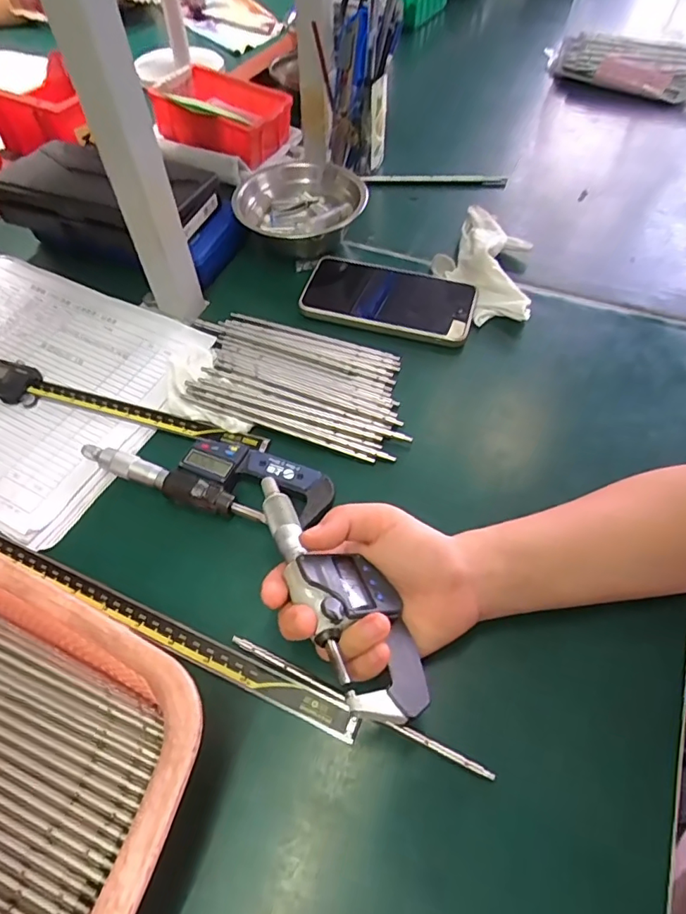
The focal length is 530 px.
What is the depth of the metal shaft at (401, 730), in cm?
30.3
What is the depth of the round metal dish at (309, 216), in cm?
54.3
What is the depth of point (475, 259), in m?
0.501
